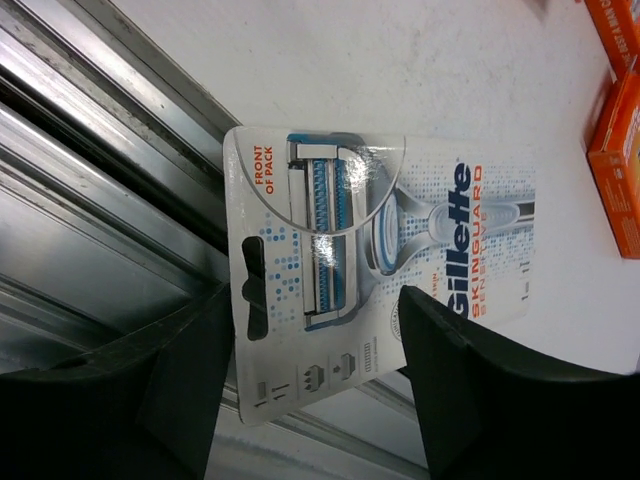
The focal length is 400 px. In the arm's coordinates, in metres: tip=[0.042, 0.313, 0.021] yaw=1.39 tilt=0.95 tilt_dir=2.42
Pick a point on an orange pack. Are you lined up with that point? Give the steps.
Orange pack: pixel (614, 152)
Spot straight below the gripper: (310, 288)
Offset right in the picture ≈ 0.323 m
Offset up in the picture ≈ 0.075 m
Picture right, in the arm's axes = (cos(yaw), sin(yaw)) = (cos(1.39), sin(1.39)) = (0.180, 0.984)
Picture up, in the arm's axes = (-sin(yaw), cos(yaw)) = (-0.984, 0.180)
Move = offset right × picture right + offset up × picture up = 0.323 × (0.180, 0.984) + 0.075 × (-0.984, 0.180) = (-0.016, 0.331) m
New position = tip + move = (0.042, 0.313) + (-0.016, 0.331) = (0.026, 0.644) m
Length of the move = √((-0.016)² + 0.331²) = 0.331 m
Lined up (within 0.02 m)? 0.331 ≥ 0.02, so no
